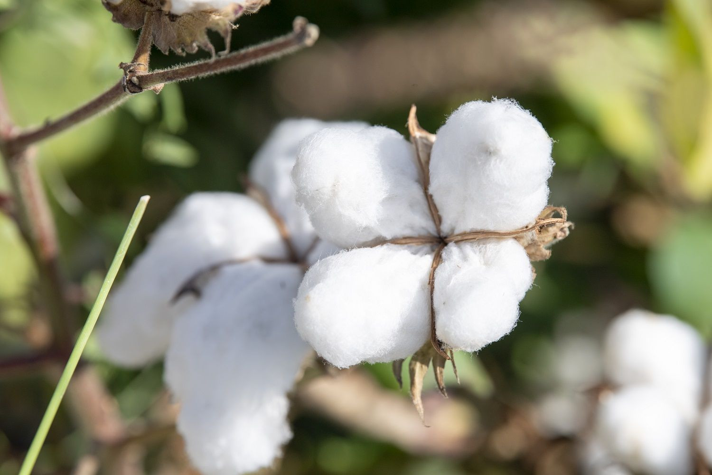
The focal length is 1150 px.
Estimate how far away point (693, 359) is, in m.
0.41
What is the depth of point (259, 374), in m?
0.32
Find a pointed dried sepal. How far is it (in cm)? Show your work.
Pixel: (419, 376)
Opposite edges: (423, 423), (426, 343)
Span in the image = √((426 - 423)² + (423 - 343)²) = 80 px
Real span ≈ 2.1 cm
Depth = focal length × real span / span in the image = 1150 × 2.1 / 80 = 30.2 cm
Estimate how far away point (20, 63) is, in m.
0.45
